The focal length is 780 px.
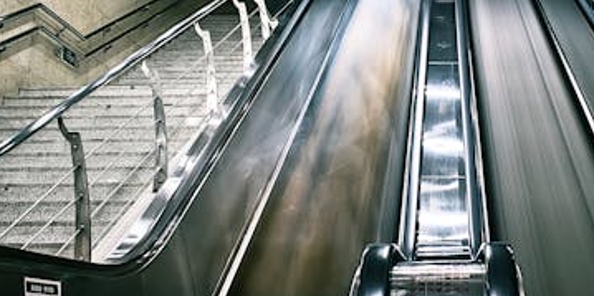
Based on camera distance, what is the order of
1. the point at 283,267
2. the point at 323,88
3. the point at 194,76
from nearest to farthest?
the point at 283,267 < the point at 323,88 < the point at 194,76

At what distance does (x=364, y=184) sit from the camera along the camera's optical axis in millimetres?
5666

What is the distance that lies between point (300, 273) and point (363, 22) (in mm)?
5200

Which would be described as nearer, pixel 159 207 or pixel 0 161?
pixel 159 207

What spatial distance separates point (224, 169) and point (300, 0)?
5.73m

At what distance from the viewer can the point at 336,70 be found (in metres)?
7.92

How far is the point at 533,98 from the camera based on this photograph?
688 centimetres

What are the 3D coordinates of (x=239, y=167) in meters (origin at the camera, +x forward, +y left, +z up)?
(5.27, 0.37, -0.13)

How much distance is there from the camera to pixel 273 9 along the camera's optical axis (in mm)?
17344

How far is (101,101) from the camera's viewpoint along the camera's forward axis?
7932 millimetres

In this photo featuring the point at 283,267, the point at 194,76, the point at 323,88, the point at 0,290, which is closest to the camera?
the point at 0,290

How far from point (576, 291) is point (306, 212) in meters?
1.97

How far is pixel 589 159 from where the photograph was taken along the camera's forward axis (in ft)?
18.2

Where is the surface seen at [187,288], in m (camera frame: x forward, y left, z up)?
(4.04, 0.54, -0.71)

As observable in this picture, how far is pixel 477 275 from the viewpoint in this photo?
8.31 feet

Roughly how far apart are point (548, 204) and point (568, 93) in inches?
88.5

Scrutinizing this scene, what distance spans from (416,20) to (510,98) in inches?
106

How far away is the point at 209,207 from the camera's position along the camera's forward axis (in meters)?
4.61

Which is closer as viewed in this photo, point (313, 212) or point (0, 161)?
point (313, 212)

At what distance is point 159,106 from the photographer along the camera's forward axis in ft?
16.8

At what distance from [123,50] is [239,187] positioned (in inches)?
257

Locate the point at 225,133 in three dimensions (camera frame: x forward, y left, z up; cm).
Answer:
(517, 44, 9)

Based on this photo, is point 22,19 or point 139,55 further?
point 22,19
